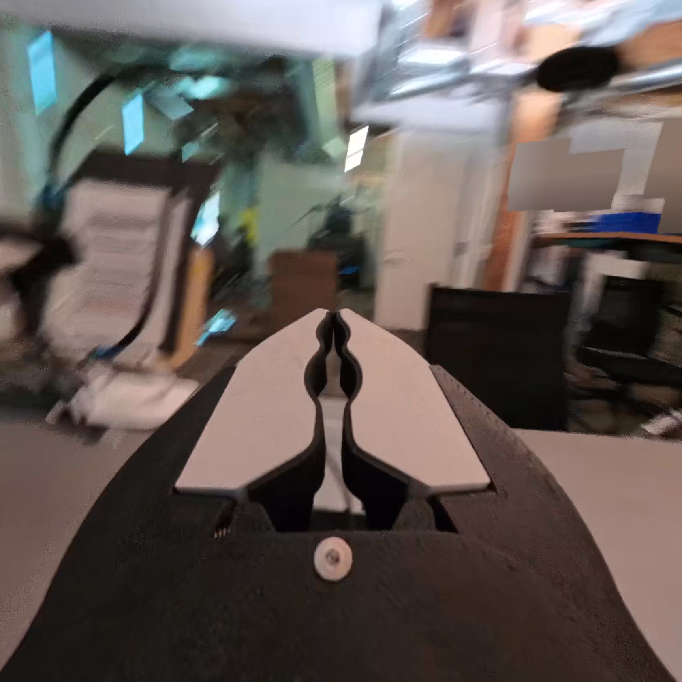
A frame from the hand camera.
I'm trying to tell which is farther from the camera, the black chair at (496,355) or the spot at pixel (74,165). the spot at pixel (74,165)
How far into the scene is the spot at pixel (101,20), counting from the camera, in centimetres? about 227.7 centimetres
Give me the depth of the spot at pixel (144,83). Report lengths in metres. about 3.827 metres
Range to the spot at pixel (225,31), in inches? about 90.8 inches
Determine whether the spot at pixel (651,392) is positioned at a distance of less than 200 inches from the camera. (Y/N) Y
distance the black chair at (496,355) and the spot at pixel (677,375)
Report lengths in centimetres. about 197.2 centimetres
